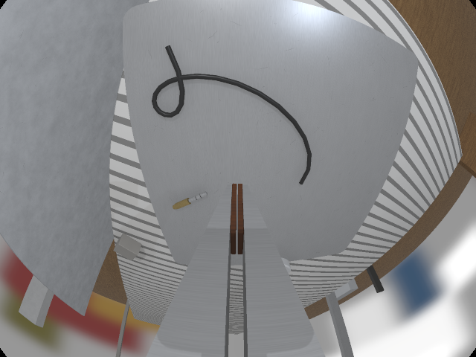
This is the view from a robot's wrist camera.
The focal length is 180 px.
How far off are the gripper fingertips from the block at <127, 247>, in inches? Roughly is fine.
12 inches
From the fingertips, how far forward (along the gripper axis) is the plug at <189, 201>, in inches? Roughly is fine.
5 inches
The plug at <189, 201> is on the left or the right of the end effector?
left
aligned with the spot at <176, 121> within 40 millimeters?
no
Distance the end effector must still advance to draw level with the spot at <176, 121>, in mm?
121 millimeters
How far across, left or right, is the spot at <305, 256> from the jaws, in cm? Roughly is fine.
16 centimeters to the right
